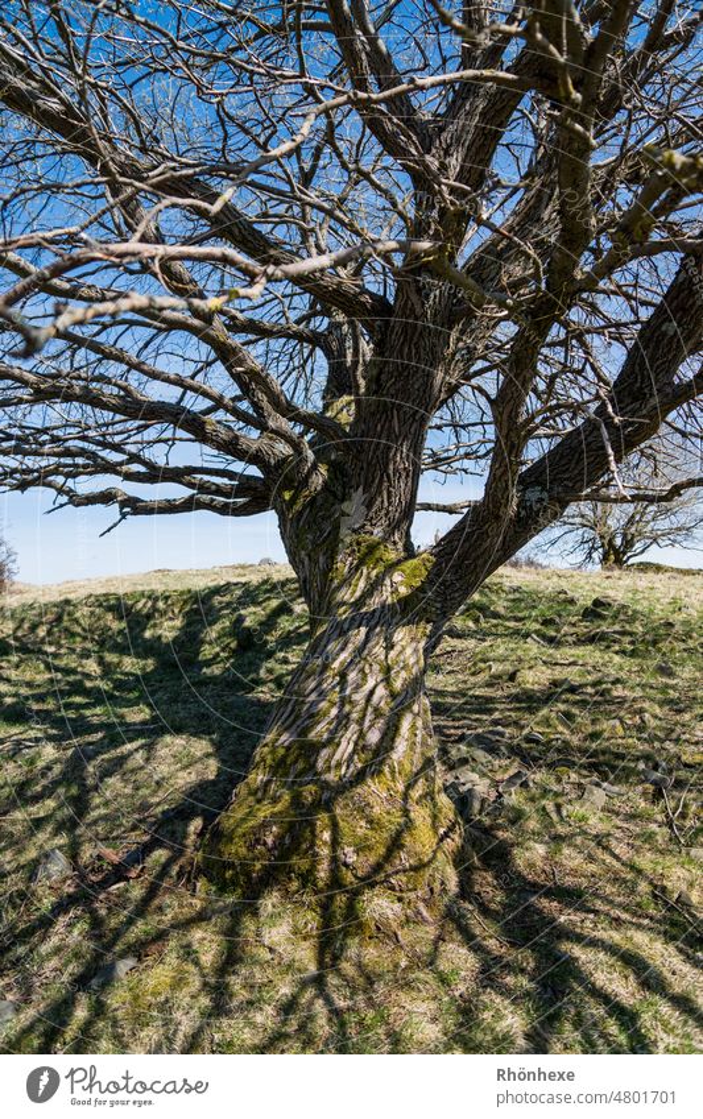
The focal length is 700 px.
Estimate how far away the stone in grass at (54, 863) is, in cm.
460.9
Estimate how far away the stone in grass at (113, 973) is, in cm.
363.9
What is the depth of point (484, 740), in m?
5.754
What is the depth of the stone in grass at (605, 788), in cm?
493.0
